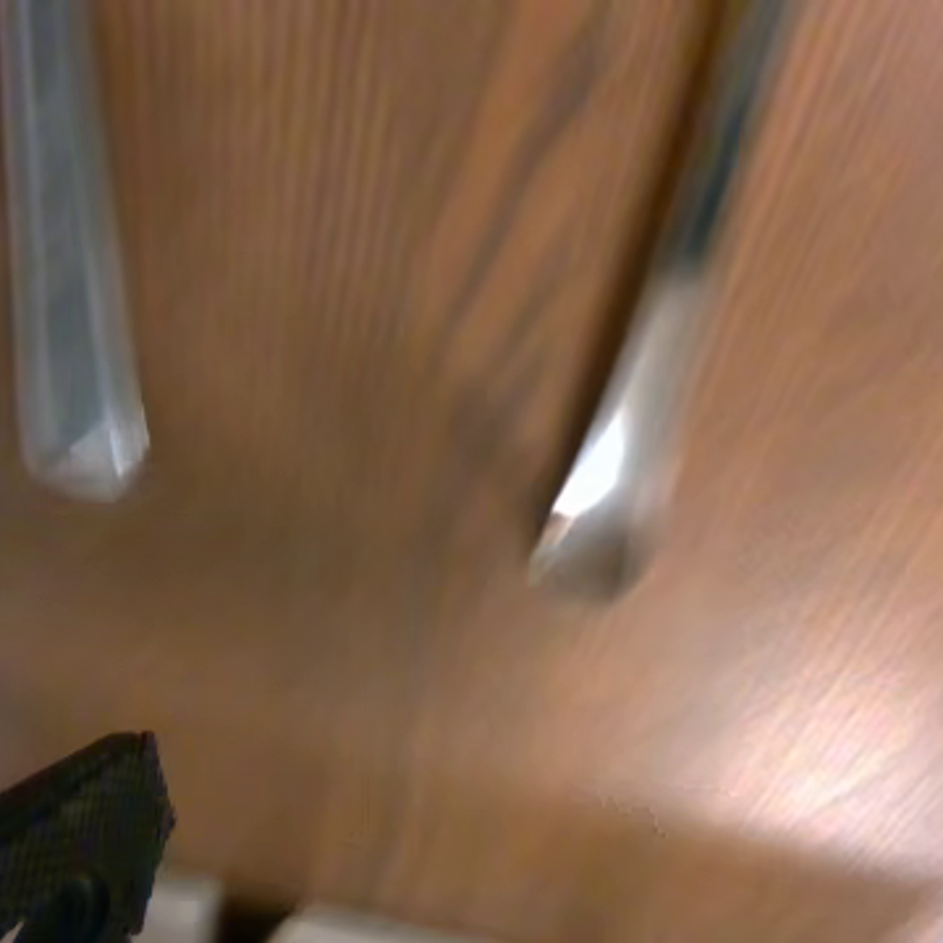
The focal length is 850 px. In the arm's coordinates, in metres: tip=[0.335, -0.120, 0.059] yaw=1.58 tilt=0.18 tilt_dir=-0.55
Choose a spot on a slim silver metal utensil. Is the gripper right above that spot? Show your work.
Slim silver metal utensil: at (614, 493)
Going straight down, the gripper lands at: (603, 455)
Error right in the picture ≈ 0.002 m
Error up in the picture ≈ -0.009 m
Picture right, in the arm's axes = (cos(yaw), sin(yaw)) = (cos(1.58), sin(1.58)) = (-0.009, 1.000)
Picture up, in the arm's axes = (-sin(yaw), cos(yaw)) = (-1.000, -0.009)
Move = error right · picture right + error up · picture up = 0.002 · (-0.009, 1.000) + (-0.009) · (-1.000, -0.009) = (0.009, 0.002) m
Goal = tip + move = (0.335, -0.120) + (0.009, 0.002) = (0.344, -0.118) m
Length of the move = √(0.009² + 0.002²) = 0.009 m
Lined up (within 0.02 m)? 0.009 < 0.02, so yes
